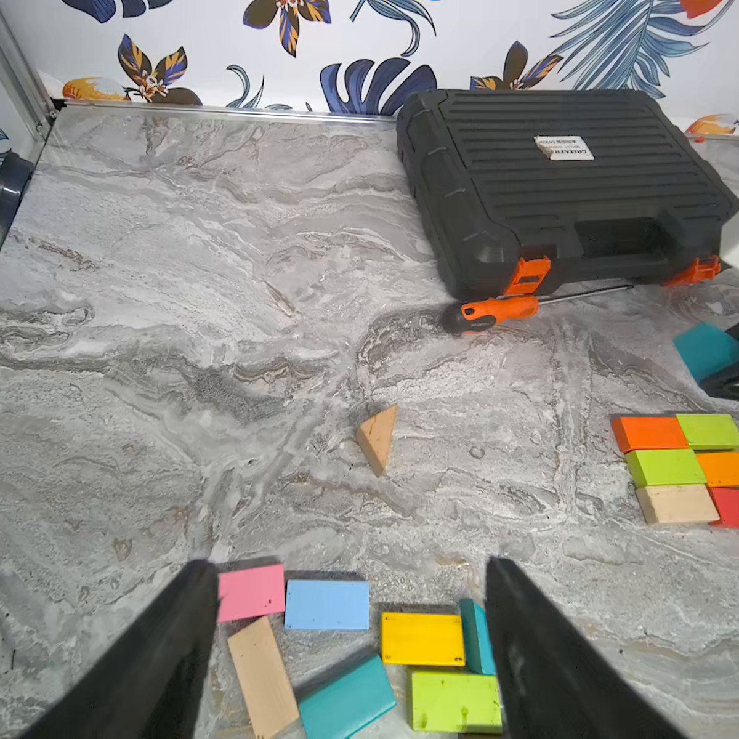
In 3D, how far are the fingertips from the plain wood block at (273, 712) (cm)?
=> About 25 cm.
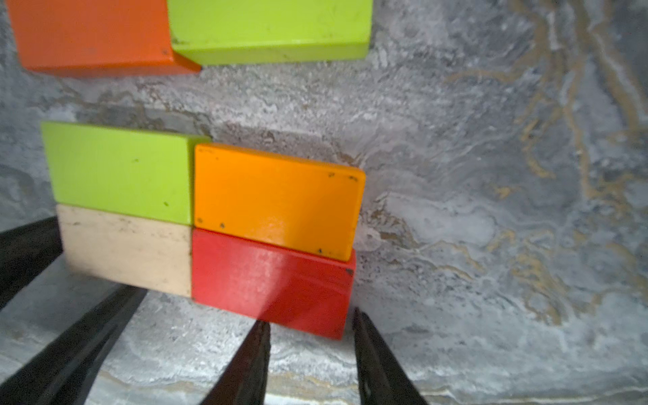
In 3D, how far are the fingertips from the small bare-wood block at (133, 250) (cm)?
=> About 8 cm.
